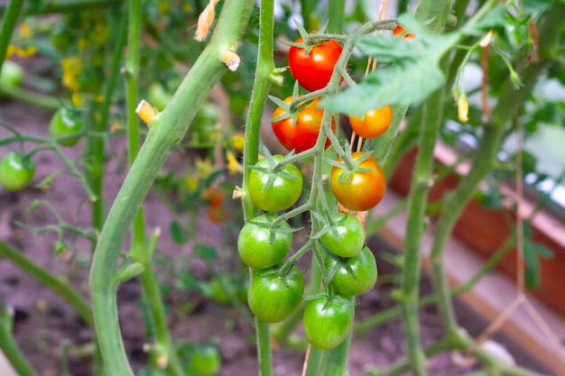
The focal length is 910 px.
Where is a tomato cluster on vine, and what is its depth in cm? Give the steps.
Pixel: (329, 225)
Endpoints: (308, 339), (321, 39)
Size in the image = sqrt((321 - 308)^2 + (339 - 39)^2) = 300 px
Actual size: about 16.5 cm
Distance = focal length * actual size / size in the image = 910 * 16.5 / 300 = 50.0 cm
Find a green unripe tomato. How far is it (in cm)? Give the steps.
Pixel: (274, 294)
Endpoints: (251, 311), (301, 276)
Size in the image = sqrt((301 - 251)^2 + (311 - 276)^2) = 61 px
Actual size: about 3.5 cm
Distance = focal length * actual size / size in the image = 910 * 3.5 / 61 = 52.2 cm
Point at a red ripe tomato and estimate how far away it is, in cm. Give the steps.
Pixel: (300, 127)
Endpoints: (274, 134), (333, 118)
Size in the image = sqrt((333 - 274)^2 + (134 - 118)^2) = 61 px
Actual size: about 3.4 cm
Distance = focal length * actual size / size in the image = 910 * 3.4 / 61 = 50.7 cm
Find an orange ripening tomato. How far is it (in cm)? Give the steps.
Pixel: (358, 184)
Endpoints: (331, 189), (385, 179)
Size in the image = sqrt((385 - 331)^2 + (189 - 179)^2) = 55 px
Actual size: about 2.9 cm
Distance = focal length * actual size / size in the image = 910 * 2.9 / 55 = 48.0 cm
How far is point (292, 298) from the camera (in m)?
0.510
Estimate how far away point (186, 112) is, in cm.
52.3
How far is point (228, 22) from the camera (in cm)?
52.3
